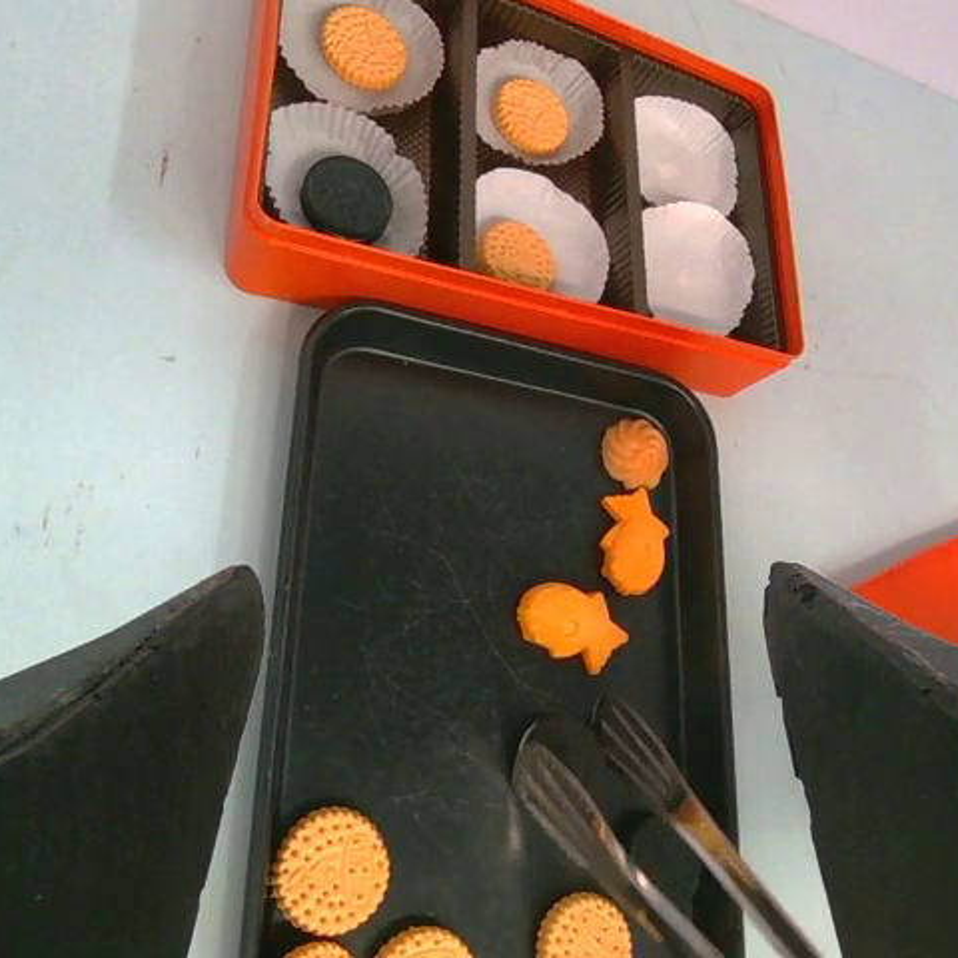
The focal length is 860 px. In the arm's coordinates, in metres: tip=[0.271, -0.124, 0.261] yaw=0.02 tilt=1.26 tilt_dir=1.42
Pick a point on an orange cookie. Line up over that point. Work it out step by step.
Orange cookie: pixel (332, 857)
Spot straight below the gripper: (237, 703)
Gap right in the image ≈ 0.042 m
Gap up in the image ≈ -0.060 m
Image right, in the arm's axes = (cos(yaw), sin(yaw)) = (cos(0.02), sin(0.02)) = (1.000, 0.020)
Image up, in the arm's axes = (-sin(yaw), cos(yaw)) = (-0.020, 1.000)
Move = gap right × image right + gap up × image up = 0.042 × (1.000, 0.020) + (-0.060) × (-0.020, 1.000) = (0.043, -0.059) m
New position = tip + move = (0.271, -0.124) + (0.043, -0.059) = (0.314, -0.183) m
Distance to move = √(0.043² + (-0.059)²) = 0.073 m
Already lined up (within 0.02 m)? 0.073 ≥ 0.02, so no
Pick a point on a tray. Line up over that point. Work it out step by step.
Tray: pixel (450, 483)
Spot straight below the gripper: (237, 703)
Gap right in the image ≈ 0.091 m
Gap up in the image ≈ 0.112 m
Image right, in the arm's axes = (cos(yaw), sin(yaw)) = (cos(0.02), sin(0.02)) = (1.000, 0.020)
Image up, in the arm's axes = (-sin(yaw), cos(yaw)) = (-0.020, 1.000)
Move = gap right × image right + gap up × image up = 0.091 × (1.000, 0.020) + 0.112 × (-0.020, 1.000) = (0.089, 0.114) m
New position = tip + move = (0.271, -0.124) + (0.089, 0.114) = (0.360, -0.010) m
Distance to move = √(0.089² + 0.114²) = 0.145 m
Already lined up (within 0.02 m)? 0.145 ≥ 0.02, so no
